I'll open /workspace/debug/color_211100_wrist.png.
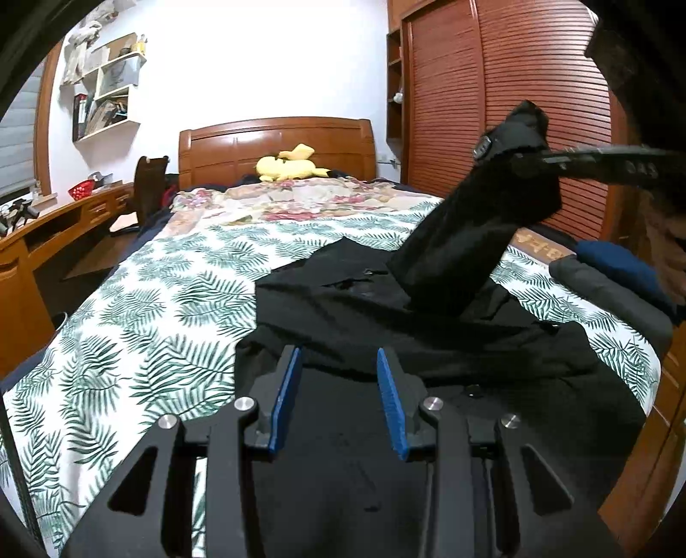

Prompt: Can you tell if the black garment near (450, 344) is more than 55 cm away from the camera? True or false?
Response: false

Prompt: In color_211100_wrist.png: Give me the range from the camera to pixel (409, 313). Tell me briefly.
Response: The camera is separated from pixel (409, 313) by 34.7 cm.

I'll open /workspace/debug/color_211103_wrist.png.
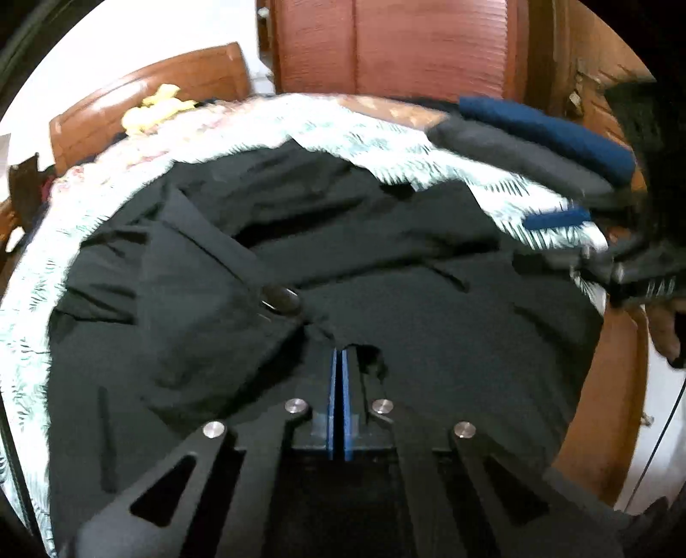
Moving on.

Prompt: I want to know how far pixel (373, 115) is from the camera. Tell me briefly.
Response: The distance from the camera to pixel (373, 115) is 60.4 cm.

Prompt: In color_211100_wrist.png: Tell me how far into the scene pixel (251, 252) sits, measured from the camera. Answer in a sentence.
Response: From where the picture was taken, pixel (251, 252) is about 63.7 cm away.

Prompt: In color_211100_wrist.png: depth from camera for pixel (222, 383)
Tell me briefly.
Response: The range from the camera to pixel (222, 383) is 27.4 cm.

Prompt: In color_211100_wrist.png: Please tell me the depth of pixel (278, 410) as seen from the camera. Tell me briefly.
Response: The camera's distance to pixel (278, 410) comes out to 7.6 cm.

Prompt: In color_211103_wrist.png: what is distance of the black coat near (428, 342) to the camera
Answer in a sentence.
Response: Seen from the camera, the black coat near (428, 342) lies at a depth of 14.6 cm.

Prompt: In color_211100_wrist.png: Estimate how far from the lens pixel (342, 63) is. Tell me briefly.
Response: The depth of pixel (342, 63) is 152.0 cm.

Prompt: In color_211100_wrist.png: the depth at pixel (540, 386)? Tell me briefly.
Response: Measured from the camera, pixel (540, 386) is 22.6 cm away.

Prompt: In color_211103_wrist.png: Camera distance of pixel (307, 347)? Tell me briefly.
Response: Looking through the camera, pixel (307, 347) is about 15.0 cm away.

